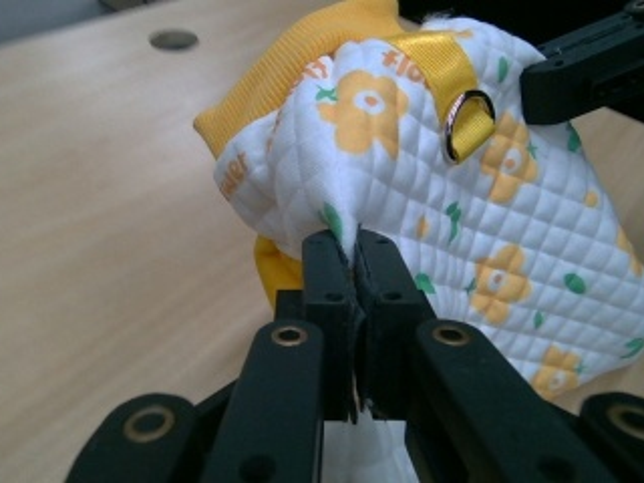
Q1. Camera distance of the spot at x=274, y=83 in inches? Return JSON.
A1. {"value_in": 6.3}

Q2. Camera distance of the spot at x=453, y=296 in inches? Return JSON.
A2. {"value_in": 6.7}

Q3. Camera distance of the spot at x=298, y=123 in inches? Return JSON.
A3. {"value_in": 4.9}

Q4. Camera distance of the spot at x=415, y=341 in inches? Return JSON.
A4. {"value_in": 2.7}

Q5. Camera distance of the spot at x=137, y=282 in inches? Return JSON.
A5. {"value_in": 9.8}

Q6. Camera distance of the spot at x=127, y=262 in inches? Return JSON.
A6. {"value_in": 10.1}

Q7. I'm wondering how far the spot at x=137, y=282 is from the spot at x=69, y=391. Measure in inches. Return JSON.
A7. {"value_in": 2.6}

